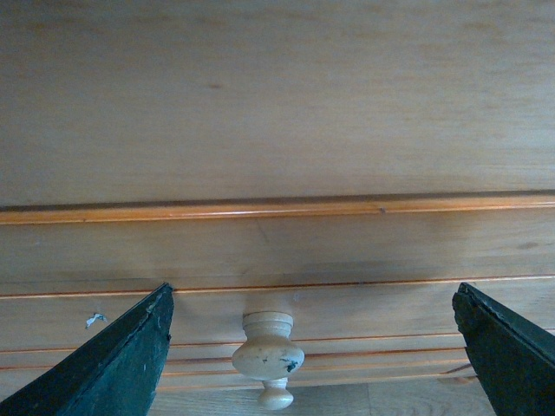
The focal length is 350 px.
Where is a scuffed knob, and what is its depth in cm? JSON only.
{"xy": [267, 351], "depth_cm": 10.9}
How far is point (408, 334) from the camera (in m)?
0.148
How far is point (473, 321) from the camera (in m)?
0.088
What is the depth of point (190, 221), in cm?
7.0
